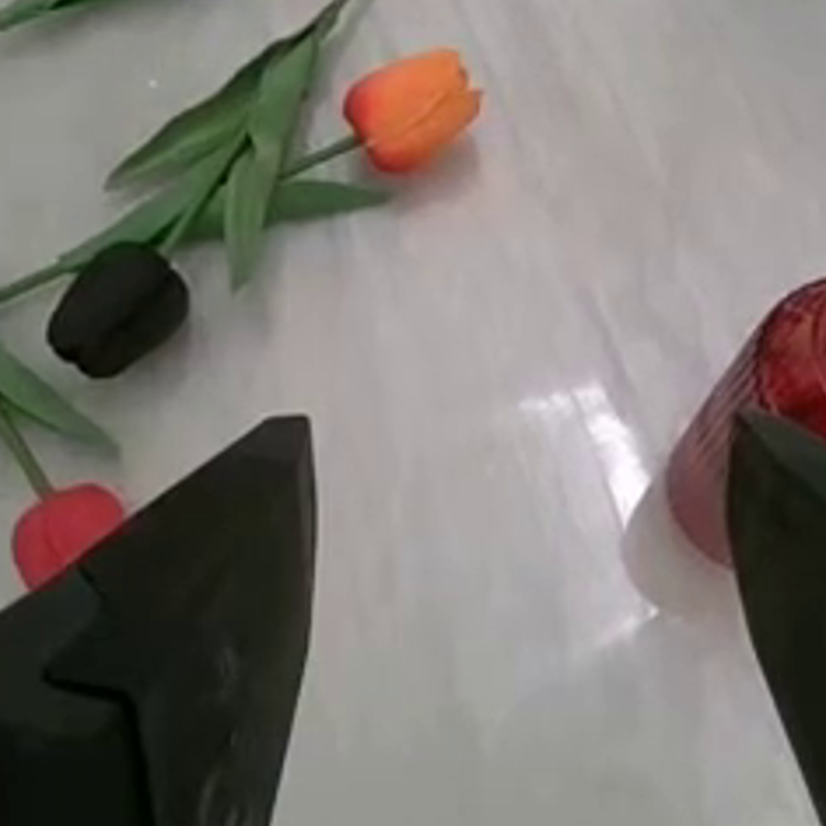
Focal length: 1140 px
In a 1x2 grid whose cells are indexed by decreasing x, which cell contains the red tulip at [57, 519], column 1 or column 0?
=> column 1
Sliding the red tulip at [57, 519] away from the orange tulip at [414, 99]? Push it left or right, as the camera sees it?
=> left
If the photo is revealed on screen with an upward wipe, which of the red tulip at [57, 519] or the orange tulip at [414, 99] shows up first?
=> the red tulip
